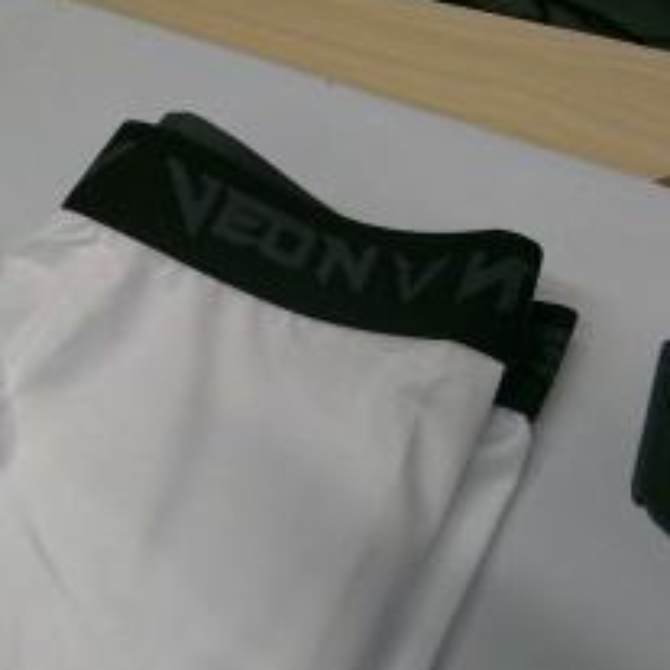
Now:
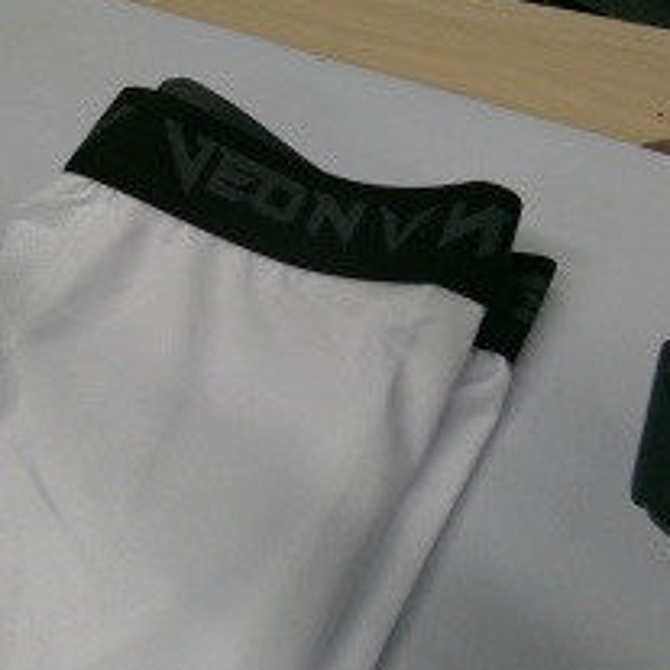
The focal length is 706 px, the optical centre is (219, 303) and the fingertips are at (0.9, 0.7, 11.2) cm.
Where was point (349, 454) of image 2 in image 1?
[364, 519]
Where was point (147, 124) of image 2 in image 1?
[149, 162]
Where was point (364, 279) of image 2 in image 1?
[377, 332]
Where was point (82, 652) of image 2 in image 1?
out of view
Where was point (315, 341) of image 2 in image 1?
[326, 396]
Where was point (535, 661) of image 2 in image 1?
out of view
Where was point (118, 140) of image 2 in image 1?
[118, 178]
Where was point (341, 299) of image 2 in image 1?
[353, 352]
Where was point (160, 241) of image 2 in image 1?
[163, 286]
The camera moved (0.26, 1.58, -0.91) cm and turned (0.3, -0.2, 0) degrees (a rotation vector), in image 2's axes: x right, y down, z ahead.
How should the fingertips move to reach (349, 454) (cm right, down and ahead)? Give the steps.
In image 1: (364, 519)
Lens distortion: small
Corrected for the turn = (364, 519) rotated by (-0.3, 0.2, 0) degrees = (367, 523)
Shift in y = 523 − 454 = 69 px
Pixels from centre = 523 − 303 = 220 px
Depth = (focal length × move down − pixels from centre × move ahead) ÷ shift = (706 × 1.58 − 220 × (-0.91)) ÷ 69 = (1115.48 − (-200.2)) ÷ 69 = 1315.68 ÷ 69 = 19.1 cm
Right of the camera = (x − centre x) × depth ÷ focal length = (349 − 219) × 19.1 ÷ 706 = 3.5 cm
Down from the camera = (y − centre y) × depth ÷ focal length = (454 − 303) × 19.1 ÷ 706 = 4.1 cm
Offset = (right, down, depth) − fingertips = (3.5, 4.1, 19.1) − (0.9, 0.7, 11.2) = (2.6, 3.4, 7.9) cm
Between the fingers? no
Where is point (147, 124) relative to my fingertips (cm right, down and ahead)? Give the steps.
In image 1: (149, 162)
Lens distortion: small
Corrected for the turn = (149, 162) rotated by (-0.3, 0.2, 0) degrees = (152, 166)
Shift in y = 166 − 124 = 42 px
Pixels from centre = 166 − 303 = -137 px
Depth = (focal length × move down − pixels from centre × move ahead) ÷ shift = (706 × 1.58 − (-137) × (-0.91)) ÷ 42 = (1115.48 − 124.67) ÷ 42 = 990.81 ÷ 42 = 23.6 cm
Right of the camera = (x − centre x) × depth ÷ focal length = (147 − 219) × 23.6 ÷ 706 = -2.4 cm
Down from the camera = (y − centre y) × depth ÷ focal length = (124 − 303) × 23.6 ÷ 706 = -6.0 cm
Offset = (right, down, depth) − fingertips = (-2.4, -6.0, 23.6) − (0.9, 0.7, 11.2) = (-3.3, -6.7, 12.4) cm
Between the fingers? no
